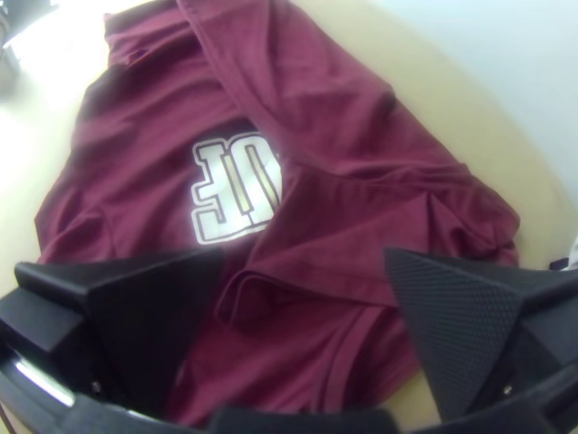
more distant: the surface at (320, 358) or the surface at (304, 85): The surface at (304, 85).
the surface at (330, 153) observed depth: 22.4 centimeters.
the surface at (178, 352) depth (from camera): 8.0 centimeters.
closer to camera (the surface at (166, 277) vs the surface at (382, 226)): The surface at (166, 277).
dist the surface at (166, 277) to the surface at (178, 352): 2.9 centimeters.
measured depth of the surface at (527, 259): 21.8 centimeters.
